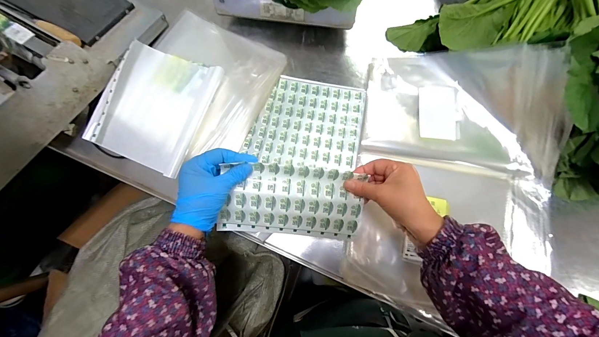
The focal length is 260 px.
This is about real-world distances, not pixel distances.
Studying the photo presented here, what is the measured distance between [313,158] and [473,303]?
29.5 centimetres

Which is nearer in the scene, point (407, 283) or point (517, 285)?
point (517, 285)

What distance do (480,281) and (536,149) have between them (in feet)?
0.96

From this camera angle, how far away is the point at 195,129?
1.529ft

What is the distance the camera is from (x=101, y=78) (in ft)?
1.61

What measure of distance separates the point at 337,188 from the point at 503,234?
0.31 meters

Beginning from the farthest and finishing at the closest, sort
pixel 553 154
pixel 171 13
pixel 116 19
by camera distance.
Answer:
1. pixel 171 13
2. pixel 116 19
3. pixel 553 154

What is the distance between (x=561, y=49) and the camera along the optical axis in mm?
362

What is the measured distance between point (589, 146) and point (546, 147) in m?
0.05

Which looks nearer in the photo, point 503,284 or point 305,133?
point 503,284

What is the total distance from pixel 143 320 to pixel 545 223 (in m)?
0.60

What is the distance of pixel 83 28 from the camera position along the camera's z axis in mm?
501

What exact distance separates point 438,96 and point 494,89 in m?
0.08

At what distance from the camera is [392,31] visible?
538 millimetres

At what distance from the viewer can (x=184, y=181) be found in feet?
1.07

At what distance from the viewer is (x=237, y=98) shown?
1.620ft

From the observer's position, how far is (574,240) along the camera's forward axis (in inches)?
17.25

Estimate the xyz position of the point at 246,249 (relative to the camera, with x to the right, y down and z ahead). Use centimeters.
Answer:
(-9.9, 15.2, 49.1)

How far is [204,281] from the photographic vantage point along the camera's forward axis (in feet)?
1.01

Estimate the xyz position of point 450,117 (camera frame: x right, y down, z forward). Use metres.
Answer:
(0.271, -0.091, 0.471)

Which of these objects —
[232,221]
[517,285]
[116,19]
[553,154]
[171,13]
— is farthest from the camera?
[171,13]

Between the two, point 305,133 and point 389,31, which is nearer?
point 305,133

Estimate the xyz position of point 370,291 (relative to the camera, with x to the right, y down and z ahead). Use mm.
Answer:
(112, 193, 411)
